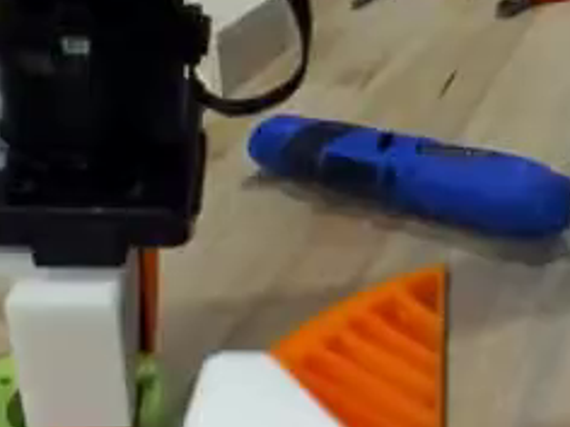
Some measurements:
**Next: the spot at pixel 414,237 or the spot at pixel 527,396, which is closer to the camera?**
The spot at pixel 527,396

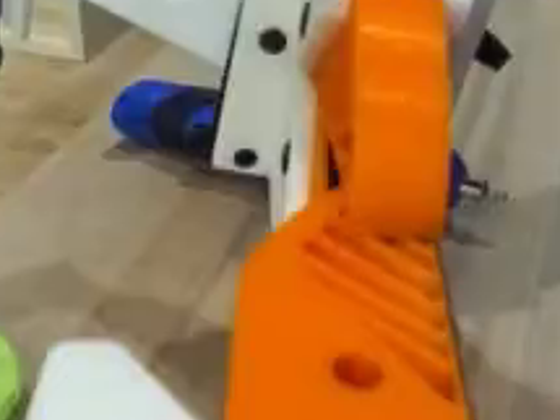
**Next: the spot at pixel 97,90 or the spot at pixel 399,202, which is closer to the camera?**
The spot at pixel 399,202

